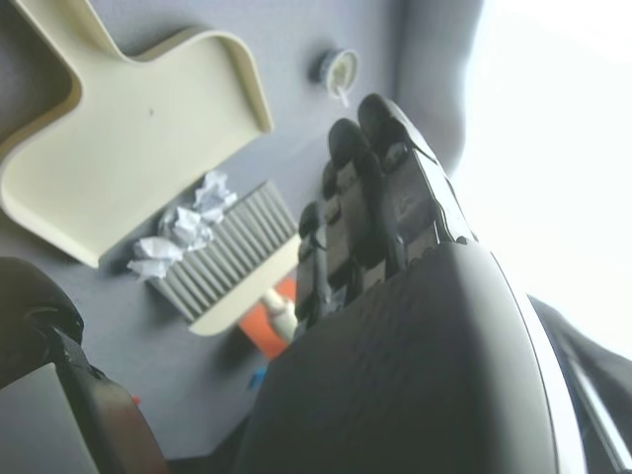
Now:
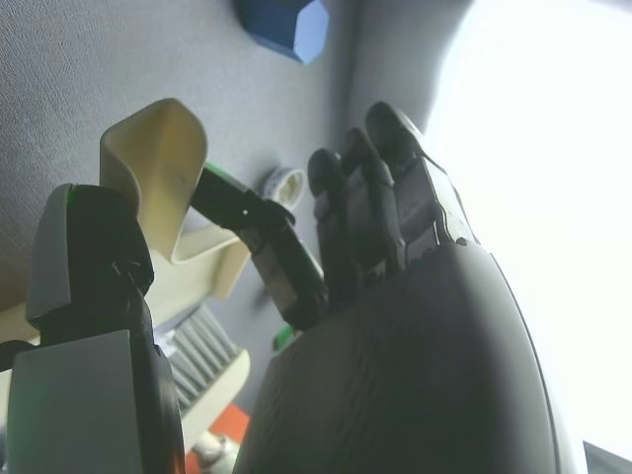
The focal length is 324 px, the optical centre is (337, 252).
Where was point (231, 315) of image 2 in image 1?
[296, 201]
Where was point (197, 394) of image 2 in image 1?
[265, 255]
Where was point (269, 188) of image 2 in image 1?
[323, 68]
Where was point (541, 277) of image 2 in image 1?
[618, 176]
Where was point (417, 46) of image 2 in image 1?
out of view
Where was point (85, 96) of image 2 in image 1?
out of view
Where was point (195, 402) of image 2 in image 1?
[264, 261]
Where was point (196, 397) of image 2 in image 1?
[264, 257]
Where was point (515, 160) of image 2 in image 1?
[585, 25]
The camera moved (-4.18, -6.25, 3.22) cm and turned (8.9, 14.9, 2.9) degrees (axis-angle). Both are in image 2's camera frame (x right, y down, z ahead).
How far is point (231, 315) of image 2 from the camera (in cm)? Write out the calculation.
Same point in image 1: (296, 201)
Lens distortion: small
With the camera's turn undone = (296, 201) rotated by (-8.9, -14.9, -2.9) degrees = (205, 255)
Shift in y = 255 - 315 = -60 px
Pixels from centre = 255 - 252 = 3 px
Depth = (focal length * move down - pixels from centre * move ahead) / shift = (324 * (-6.25) - 3 * 3.22) / (-60) = (-2025 - 9.66) / (-60) = -2034.66 / (-60) = 33.9 cm
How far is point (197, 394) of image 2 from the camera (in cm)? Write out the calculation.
Same point in image 1: (265, 255)
Lens distortion: small
With the camera's turn undone = (265, 255) rotated by (-8.9, -14.9, -2.9) degrees = (168, 315)
Shift in y = 315 - 394 = -79 px
Pixels from centre = 315 - 252 = 63 px
Depth = (focal length * move down - pixels from centre * move ahead) / shift = (324 * (-6.25) - 63 * 3.22) / (-79) = (-2025 - 202.86) / (-79) = -2227.86 / (-79) = 28.2 cm
